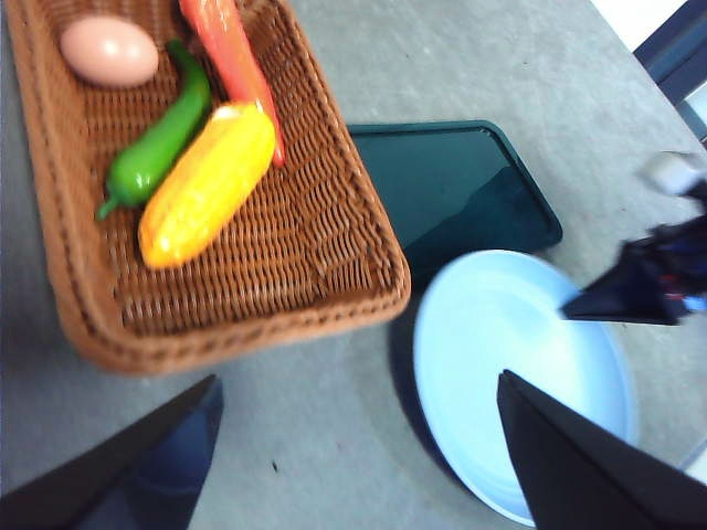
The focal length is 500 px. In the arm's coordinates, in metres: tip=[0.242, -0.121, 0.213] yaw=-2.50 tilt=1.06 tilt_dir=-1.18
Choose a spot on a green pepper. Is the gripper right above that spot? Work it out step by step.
Green pepper: pixel (160, 145)
Spot straight below the gripper: (213, 527)
Offset right in the picture ≈ -0.079 m
Offset up in the picture ≈ 0.203 m
Picture right, in the arm's axes = (cos(yaw), sin(yaw)) = (cos(-2.50), sin(-2.50)) = (-0.801, -0.598)
Picture up, in the arm's axes = (-sin(yaw), cos(yaw)) = (0.598, -0.801)
Move = offset right × picture right + offset up × picture up = -0.079 × (-0.801, -0.598) + 0.203 × (0.598, -0.801) = (0.185, -0.115) m
Target = tip + move = (0.242, -0.121) + (0.185, -0.115) = (0.427, -0.236) m
Distance to move = √(0.185² + (-0.115)²) = 0.218 m
Lined up (within 0.02 m)? 0.218 ≥ 0.02, so no
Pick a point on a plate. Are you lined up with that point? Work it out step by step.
Plate: pixel (508, 353)
Spot straight below the gripper: (213, 527)
Offset right in the picture ≈ 0.217 m
Offset up in the picture ≈ 0.143 m
Picture right, in the arm's axes = (cos(yaw), sin(yaw)) = (cos(-2.50), sin(-2.50)) = (-0.801, -0.598)
Picture up, in the arm's axes = (-sin(yaw), cos(yaw)) = (0.598, -0.801)
Move = offset right × picture right + offset up × picture up = 0.217 × (-0.801, -0.598) + 0.143 × (0.598, -0.801) = (-0.088, -0.244) m
Target = tip + move = (0.242, -0.121) + (-0.088, -0.244) = (0.154, -0.365) m
Distance to move = √((-0.088)² + (-0.244)²) = 0.259 m
Lined up (within 0.02 m)? 0.259 ≥ 0.02, so no
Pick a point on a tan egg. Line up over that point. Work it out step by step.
Tan egg: pixel (108, 52)
Spot straight below the gripper: (213, 527)
Offset right in the picture ≈ -0.128 m
Offset up in the picture ≈ 0.264 m
Picture right, in the arm's axes = (cos(yaw), sin(yaw)) = (cos(-2.50), sin(-2.50)) = (-0.801, -0.598)
Picture up, in the arm's axes = (-sin(yaw), cos(yaw)) = (0.598, -0.801)
Move = offset right × picture right + offset up × picture up = -0.128 × (-0.801, -0.598) + 0.264 × (0.598, -0.801) = (0.260, -0.135) m
Target = tip + move = (0.242, -0.121) + (0.260, -0.135) = (0.502, -0.256) m
Distance to move = √(0.260² + (-0.135)²) = 0.293 m
Already lined up (within 0.02 m)? 0.293 ≥ 0.02, so no
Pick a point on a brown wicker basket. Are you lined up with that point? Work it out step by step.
Brown wicker basket: pixel (344, 277)
Spot straight below the gripper: (213, 527)
Offset right in the picture ≈ 0.056 m
Offset up in the picture ≈ 0.153 m
Picture right, in the arm's axes = (cos(yaw), sin(yaw)) = (cos(-2.50), sin(-2.50)) = (-0.801, -0.598)
Picture up, in the arm's axes = (-sin(yaw), cos(yaw)) = (0.598, -0.801)
Move = offset right × picture right + offset up × picture up = 0.056 × (-0.801, -0.598) + 0.153 × (0.598, -0.801) = (0.047, -0.156) m
Target = tip + move = (0.242, -0.121) + (0.047, -0.156) = (0.289, -0.277) m
Distance to move = √(0.047² + (-0.156)²) = 0.163 m
Lined up (within 0.02 m)? 0.163 ≥ 0.02, so no
